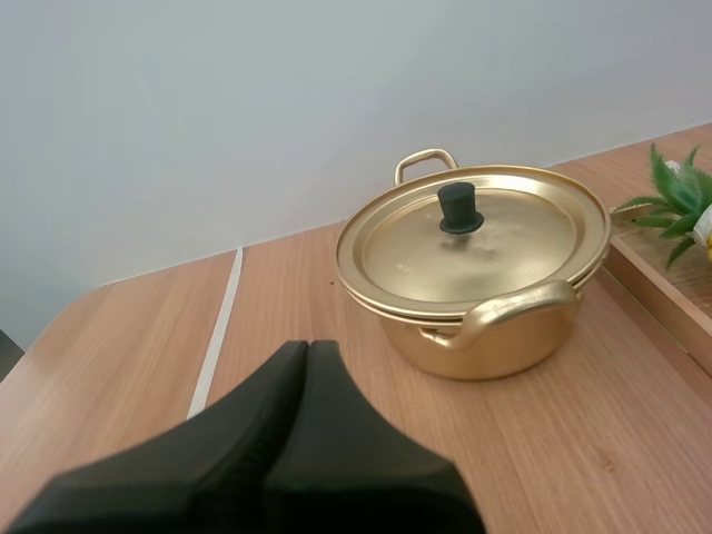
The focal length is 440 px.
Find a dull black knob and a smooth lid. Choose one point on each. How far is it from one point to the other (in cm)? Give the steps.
Dull black knob: at (461, 208), depth ≈ 26.2 cm
Smooth lid: at (512, 239), depth ≈ 25.3 cm
Difference across the image ≈ 3.4 cm
Depth difference = 26.2 − 25.3 = 0.9 cm
Distance = √(difference across the image² + depth difference²) = √(3.4² + 0.9²) = 3.5 cm
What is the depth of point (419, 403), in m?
0.266
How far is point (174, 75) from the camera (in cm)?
39.2
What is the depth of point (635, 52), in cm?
41.8
